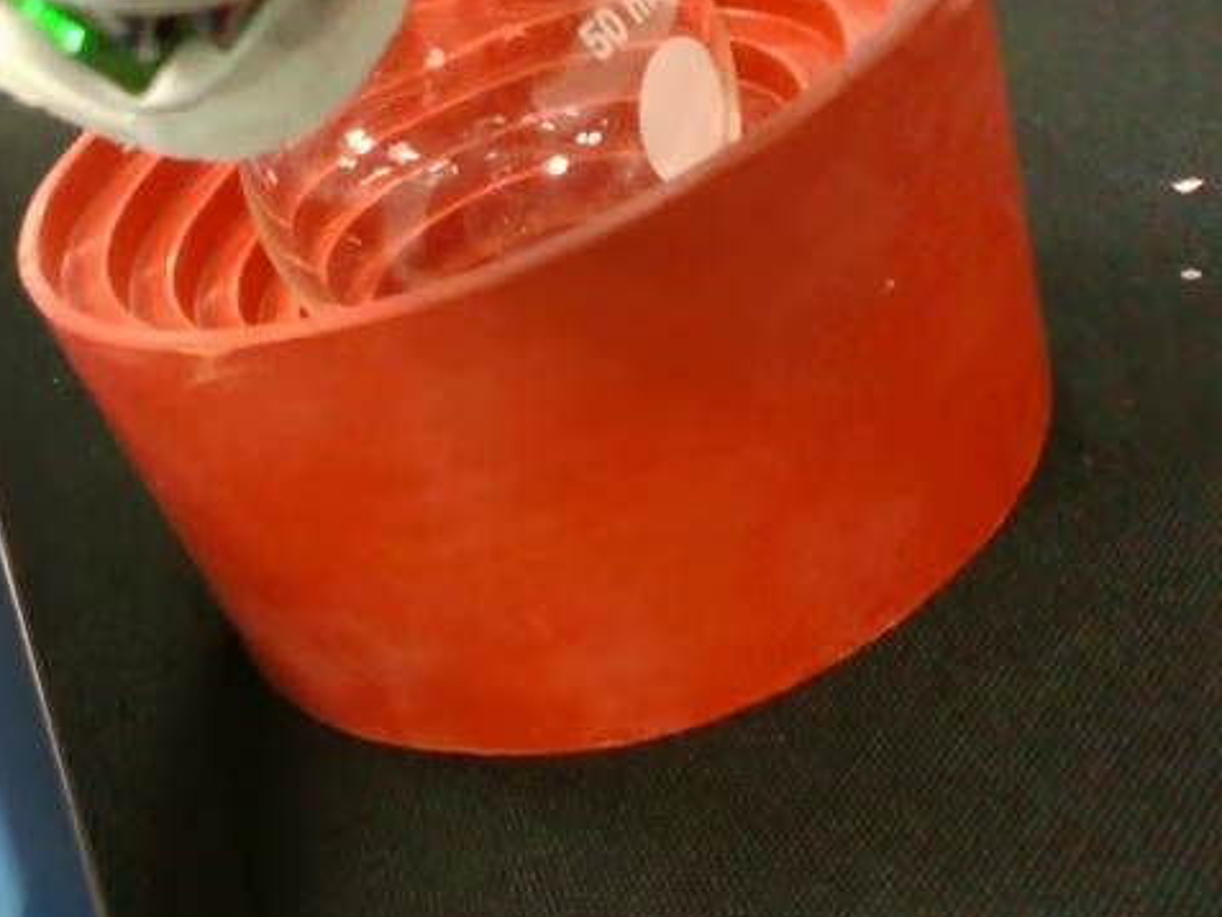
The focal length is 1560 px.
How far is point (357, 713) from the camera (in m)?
0.151
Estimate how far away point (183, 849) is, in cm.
15.1
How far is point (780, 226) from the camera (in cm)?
11.6
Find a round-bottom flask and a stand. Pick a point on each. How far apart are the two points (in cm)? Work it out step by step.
Round-bottom flask: pixel (477, 154), depth ~ 13.9 cm
Stand: pixel (611, 459), depth ~ 12.3 cm
Offset across the image ~ 3.0 cm
Depth offset = 13.9 - 12.3 = 1.6 cm
Straight-line distance = sqrt(offset across the image**2 + depth offset**2) = sqrt(3.0**2 + 1.6**2) = 3.4 cm
